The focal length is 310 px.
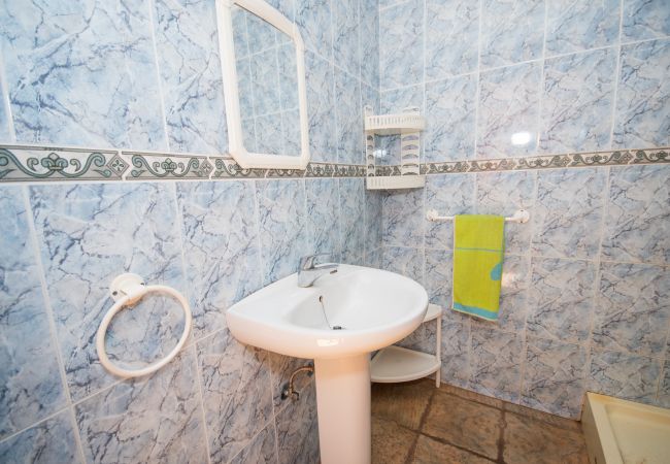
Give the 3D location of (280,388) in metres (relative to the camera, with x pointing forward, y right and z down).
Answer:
(1.13, -0.20, 0.58)

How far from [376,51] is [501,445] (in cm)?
217

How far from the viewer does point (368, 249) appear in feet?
5.93

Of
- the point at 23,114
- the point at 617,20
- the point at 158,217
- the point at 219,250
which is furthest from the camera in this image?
the point at 617,20

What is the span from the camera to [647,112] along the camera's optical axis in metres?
1.30

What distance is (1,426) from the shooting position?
0.53 m

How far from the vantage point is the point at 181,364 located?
2.64ft

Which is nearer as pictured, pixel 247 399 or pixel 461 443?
pixel 247 399

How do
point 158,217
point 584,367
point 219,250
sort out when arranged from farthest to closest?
point 584,367
point 219,250
point 158,217

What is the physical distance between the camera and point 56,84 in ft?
1.86

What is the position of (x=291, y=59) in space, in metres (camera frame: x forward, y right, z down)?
(1.13, -0.16, -0.64)

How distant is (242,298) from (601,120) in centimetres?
169

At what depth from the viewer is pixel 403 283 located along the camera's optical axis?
1.09 metres

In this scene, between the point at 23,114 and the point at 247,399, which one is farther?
the point at 247,399

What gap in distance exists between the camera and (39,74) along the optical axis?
0.55 meters

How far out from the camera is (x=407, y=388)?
74.7 inches

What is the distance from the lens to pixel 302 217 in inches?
48.1

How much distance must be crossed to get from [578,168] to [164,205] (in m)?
1.71

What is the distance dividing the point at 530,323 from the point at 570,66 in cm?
126

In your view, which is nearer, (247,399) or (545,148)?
(247,399)

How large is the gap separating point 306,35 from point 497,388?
6.77ft

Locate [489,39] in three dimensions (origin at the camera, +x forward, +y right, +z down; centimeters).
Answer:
(153, 77, -96)

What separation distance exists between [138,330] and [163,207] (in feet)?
0.95
